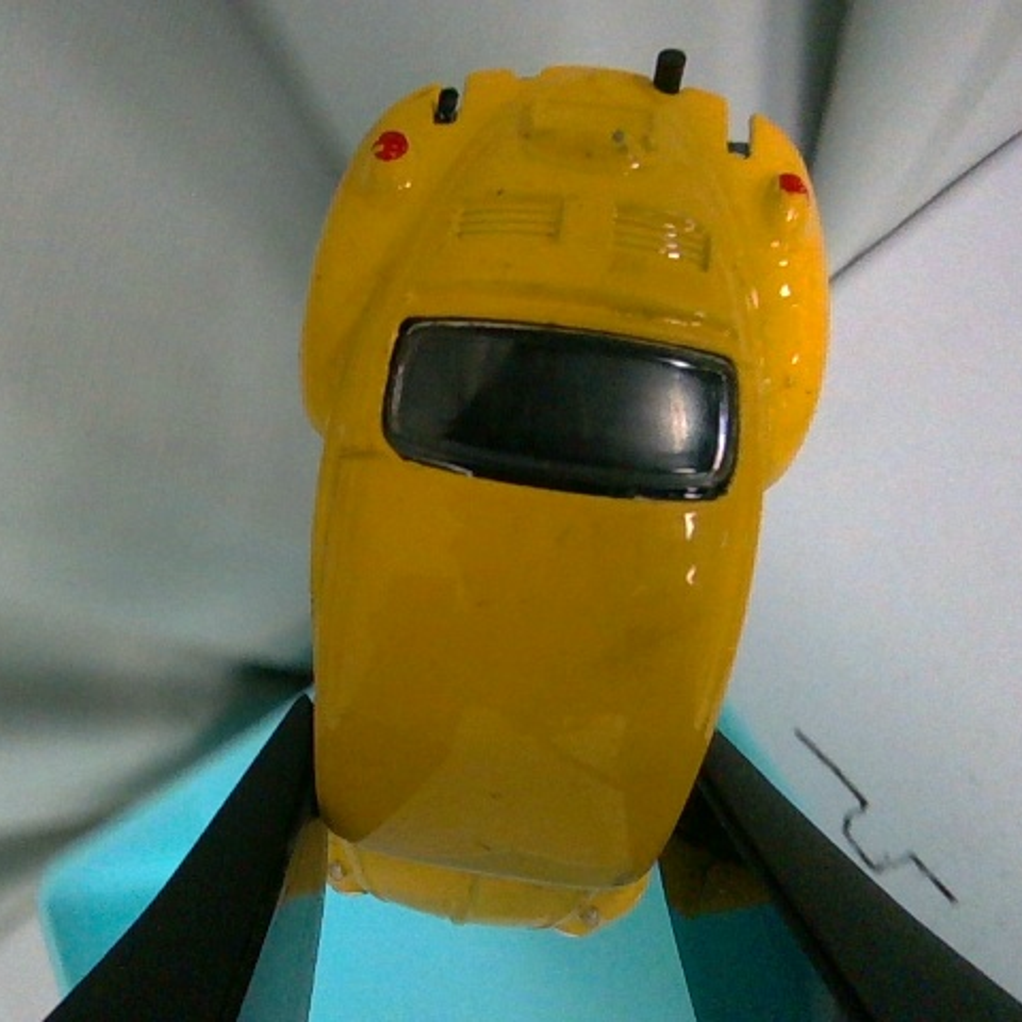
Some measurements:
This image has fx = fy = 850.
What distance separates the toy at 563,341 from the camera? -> 7 centimetres
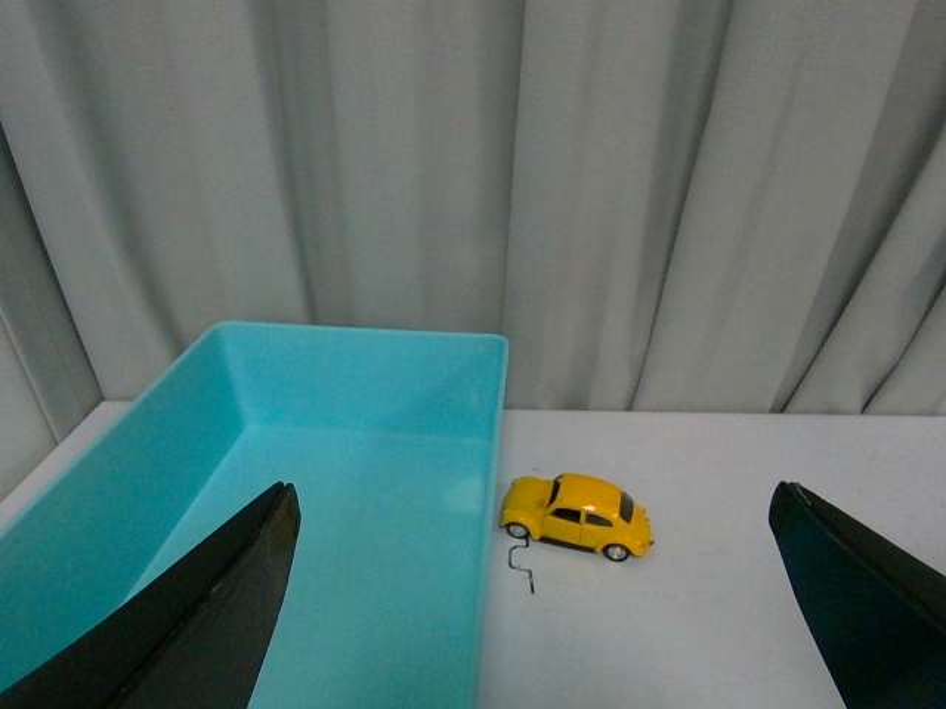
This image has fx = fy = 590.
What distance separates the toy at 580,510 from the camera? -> 39 centimetres
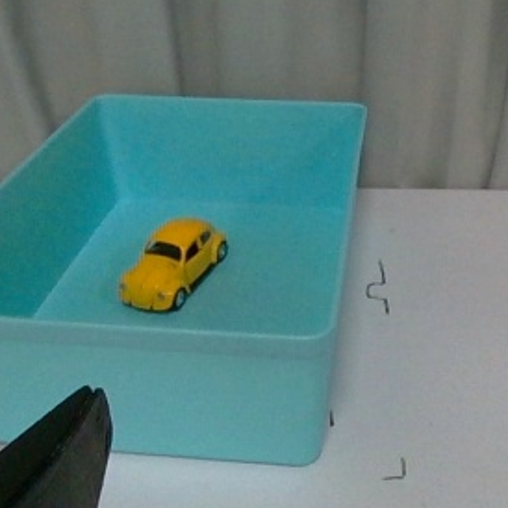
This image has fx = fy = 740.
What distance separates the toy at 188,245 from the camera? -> 52 centimetres
